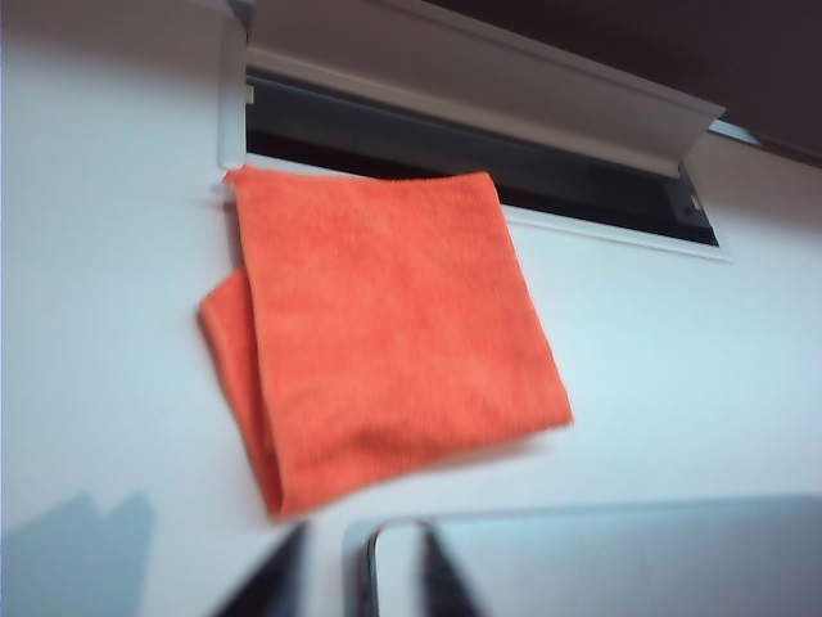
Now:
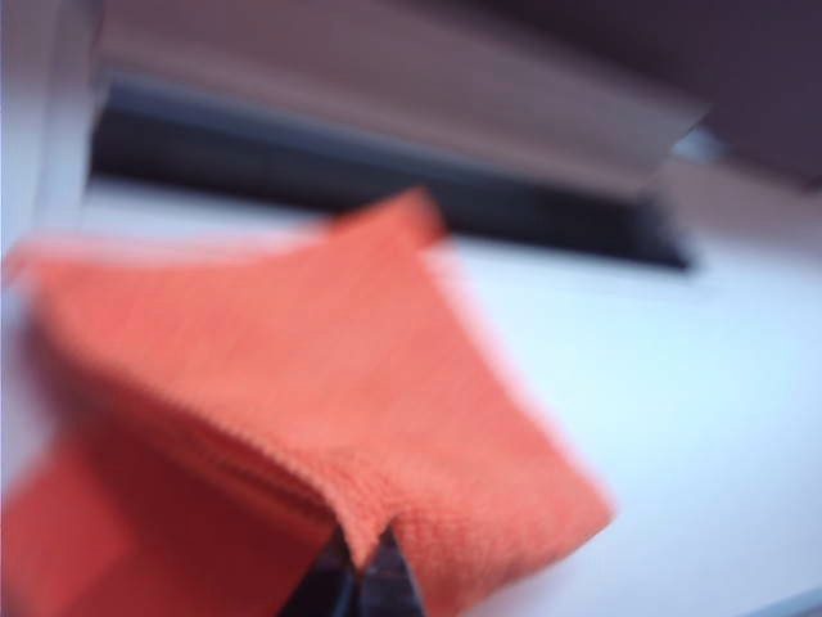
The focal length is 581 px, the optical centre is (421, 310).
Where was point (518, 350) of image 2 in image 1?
[540, 289]
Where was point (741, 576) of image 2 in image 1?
[699, 472]
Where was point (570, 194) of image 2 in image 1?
[604, 170]
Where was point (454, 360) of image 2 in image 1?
[486, 287]
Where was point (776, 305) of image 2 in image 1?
[786, 276]
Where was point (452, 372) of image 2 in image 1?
[484, 295]
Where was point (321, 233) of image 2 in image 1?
[398, 191]
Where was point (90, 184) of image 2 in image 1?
[246, 150]
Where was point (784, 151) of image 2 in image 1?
[821, 138]
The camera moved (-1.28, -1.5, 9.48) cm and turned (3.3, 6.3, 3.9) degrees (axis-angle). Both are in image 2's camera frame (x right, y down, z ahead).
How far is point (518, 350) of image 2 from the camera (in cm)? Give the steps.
Same point in image 1: (540, 289)
Lens distortion: small
Corrected for the turn = (540, 289) rotated by (-3.3, -6.3, -3.9) degrees = (474, 317)
Disparity in x = 474 - 518 = -44 px
Pixels from centre = 474 - 421 = 53 px
Depth = (focal length * move right - pixels from centre * move ahead) / disparity = (581 * (-1.28) - 53 * 9.48) / (-44) = (-743.68 - 502.44) / (-44) = -1246.12 / (-44) = 28.3 cm
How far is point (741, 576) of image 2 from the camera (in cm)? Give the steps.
Same point in image 1: (699, 472)
Lens distortion: small
Corrected for the turn = (699, 472) rotated by (-3.3, -6.3, -3.9) degrees = (639, 484)
Disparity in x = 639 - 741 = -102 px
Pixels from centre = 639 - 421 = 218 px
Depth = (focal length * move right - pixels from centre * move ahead) / disparity = (581 * (-1.28) - 218 * 9.48) / (-102) = (-743.68 - 2066.64) / (-102) = -2810.32 / (-102) = 27.6 cm
